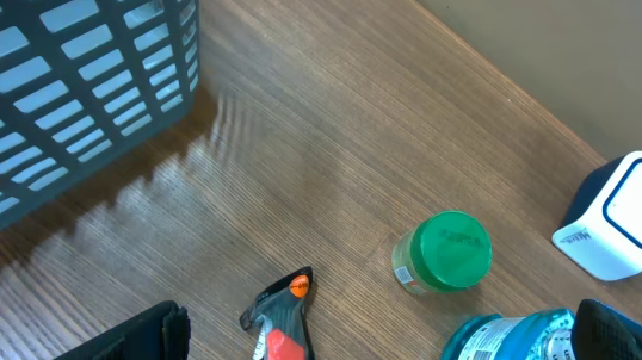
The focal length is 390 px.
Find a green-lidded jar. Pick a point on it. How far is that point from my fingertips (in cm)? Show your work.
Where the fingertips would meet: pixel (376, 322), depth: about 9.5 cm
Green-lidded jar: pixel (442, 252), depth: about 31.9 cm
Forward = object depth - fingertip depth = 31.9 - 9.5 = 22.4 cm
Right of the fingertips: about 5.2 cm
Down from the fingertips: about 2.1 cm
Straight-line distance = sqrt(forward^2 + right^2 + down^2) = sqrt(22.4^2 + 5.2^2 + 2.1^2) = 23.1 cm
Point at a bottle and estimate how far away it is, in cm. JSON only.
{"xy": [507, 355], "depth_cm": 27.7}
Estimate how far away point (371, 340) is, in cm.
36.1
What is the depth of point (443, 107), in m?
0.479
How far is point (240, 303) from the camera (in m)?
0.342
